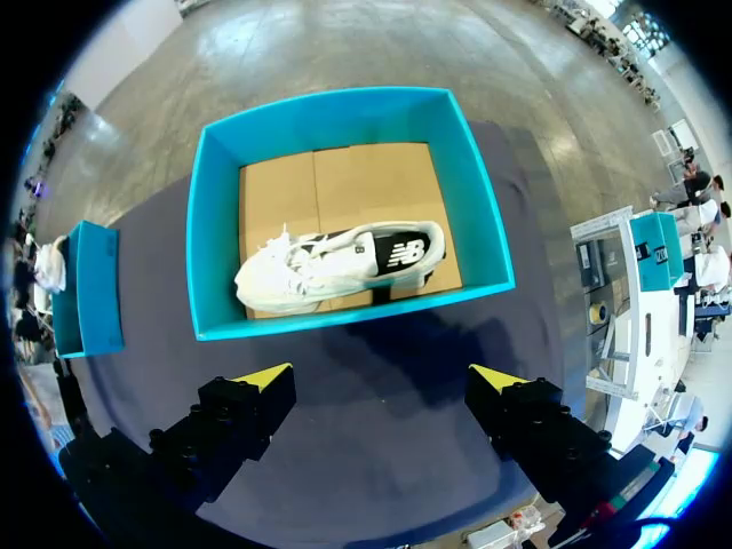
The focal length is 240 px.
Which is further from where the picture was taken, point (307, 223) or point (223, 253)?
point (307, 223)

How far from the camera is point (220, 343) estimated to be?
1.104ft

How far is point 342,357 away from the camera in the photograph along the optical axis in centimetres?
35.7

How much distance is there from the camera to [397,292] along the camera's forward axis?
368 millimetres

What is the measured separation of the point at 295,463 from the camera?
33.1 cm

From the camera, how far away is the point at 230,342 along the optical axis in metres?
0.339

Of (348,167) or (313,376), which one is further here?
(348,167)

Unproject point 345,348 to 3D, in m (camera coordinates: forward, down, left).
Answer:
(0.358, 0.103, 0.056)

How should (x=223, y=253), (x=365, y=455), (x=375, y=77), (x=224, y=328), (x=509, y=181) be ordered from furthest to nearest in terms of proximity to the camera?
(x=375, y=77) → (x=509, y=181) → (x=365, y=455) → (x=223, y=253) → (x=224, y=328)

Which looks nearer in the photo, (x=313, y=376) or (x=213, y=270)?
(x=213, y=270)

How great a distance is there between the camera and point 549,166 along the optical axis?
4.366 feet

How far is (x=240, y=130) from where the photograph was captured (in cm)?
26.1

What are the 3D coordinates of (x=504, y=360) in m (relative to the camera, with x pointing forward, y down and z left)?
(0.383, 0.146, -0.225)

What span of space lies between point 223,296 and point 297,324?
151 millimetres

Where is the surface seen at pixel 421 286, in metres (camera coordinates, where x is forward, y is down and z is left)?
(0.368, 0.008, -0.061)

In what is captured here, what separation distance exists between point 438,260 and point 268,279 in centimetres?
21.1

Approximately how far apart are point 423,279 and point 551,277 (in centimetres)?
29.3

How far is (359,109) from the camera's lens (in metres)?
0.288

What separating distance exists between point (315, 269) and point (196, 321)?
0.509ft

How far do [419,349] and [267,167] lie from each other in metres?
0.409

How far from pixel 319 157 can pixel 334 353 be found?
333 millimetres

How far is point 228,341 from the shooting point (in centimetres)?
33.9

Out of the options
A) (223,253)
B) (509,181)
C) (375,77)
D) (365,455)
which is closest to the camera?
(223,253)
